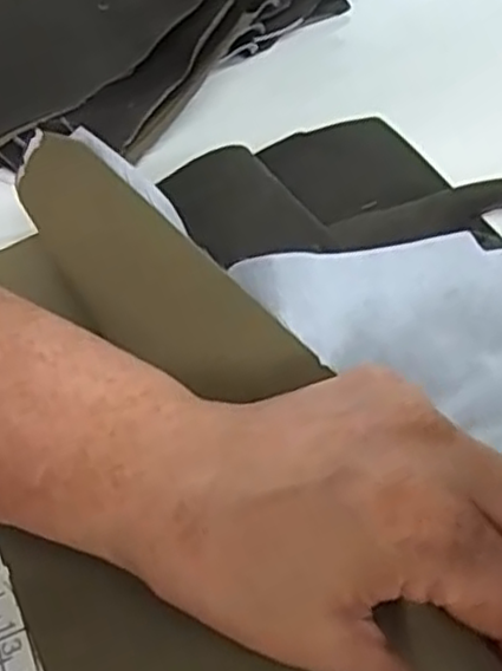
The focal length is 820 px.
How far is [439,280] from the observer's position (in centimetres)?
29.9

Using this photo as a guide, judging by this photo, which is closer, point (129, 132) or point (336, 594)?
point (336, 594)

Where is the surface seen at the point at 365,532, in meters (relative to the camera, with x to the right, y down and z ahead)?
(0.026, 0.045, 0.195)

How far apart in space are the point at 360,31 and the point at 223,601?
0.32 meters

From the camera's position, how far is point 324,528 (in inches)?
7.94

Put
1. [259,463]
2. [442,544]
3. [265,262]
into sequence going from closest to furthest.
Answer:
[442,544]
[259,463]
[265,262]

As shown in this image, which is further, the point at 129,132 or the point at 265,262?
the point at 129,132

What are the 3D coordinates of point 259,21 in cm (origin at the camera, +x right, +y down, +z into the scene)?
(0.4, -14.9, 38.3)

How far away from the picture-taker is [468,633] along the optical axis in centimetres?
20.5

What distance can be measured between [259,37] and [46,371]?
9.23 inches

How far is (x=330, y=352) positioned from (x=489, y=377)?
58mm

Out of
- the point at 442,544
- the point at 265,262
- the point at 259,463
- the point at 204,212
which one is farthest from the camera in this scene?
the point at 204,212

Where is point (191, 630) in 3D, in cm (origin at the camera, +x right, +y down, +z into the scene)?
(-1.8, 8.8, 25.0)

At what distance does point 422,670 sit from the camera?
0.20 metres

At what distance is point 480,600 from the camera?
0.654ft

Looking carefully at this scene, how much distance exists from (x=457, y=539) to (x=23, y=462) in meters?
0.11

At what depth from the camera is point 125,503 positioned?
21.9 centimetres

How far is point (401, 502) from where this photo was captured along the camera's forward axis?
19.3 centimetres

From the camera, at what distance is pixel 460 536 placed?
196mm

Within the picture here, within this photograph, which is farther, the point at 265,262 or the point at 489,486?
the point at 265,262

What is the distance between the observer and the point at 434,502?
0.19 m

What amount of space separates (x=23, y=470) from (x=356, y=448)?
0.09 m

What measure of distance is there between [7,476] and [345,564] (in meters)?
0.09
